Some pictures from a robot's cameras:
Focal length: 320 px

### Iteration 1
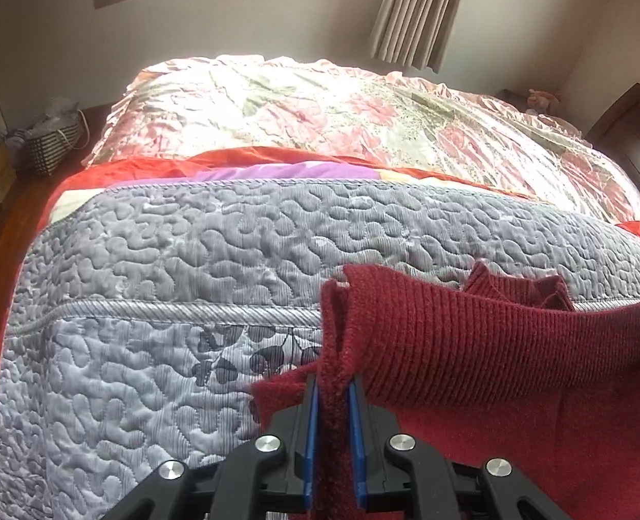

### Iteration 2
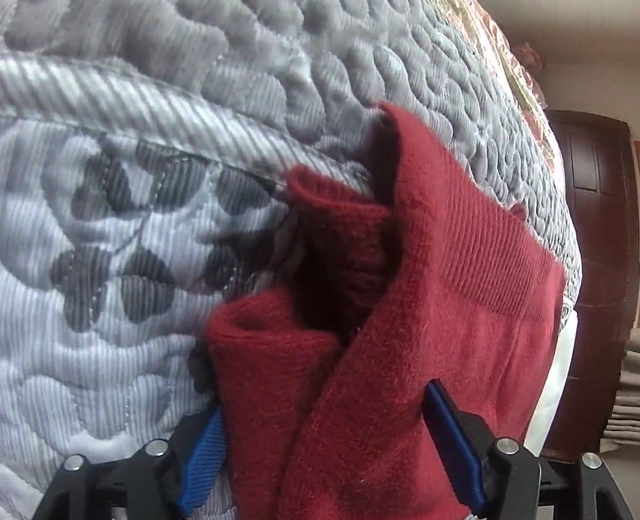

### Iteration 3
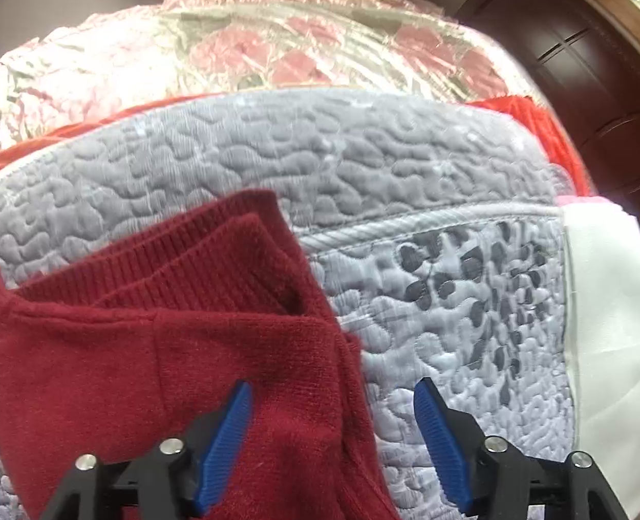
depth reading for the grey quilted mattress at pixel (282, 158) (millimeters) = 214
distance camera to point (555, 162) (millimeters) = 529
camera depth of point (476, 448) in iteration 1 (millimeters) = 154
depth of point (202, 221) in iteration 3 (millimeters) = 190
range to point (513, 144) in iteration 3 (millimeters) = 290
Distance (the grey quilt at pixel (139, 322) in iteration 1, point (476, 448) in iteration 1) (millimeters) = 267
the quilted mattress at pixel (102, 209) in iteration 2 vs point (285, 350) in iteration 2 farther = point (285, 350) in iteration 2
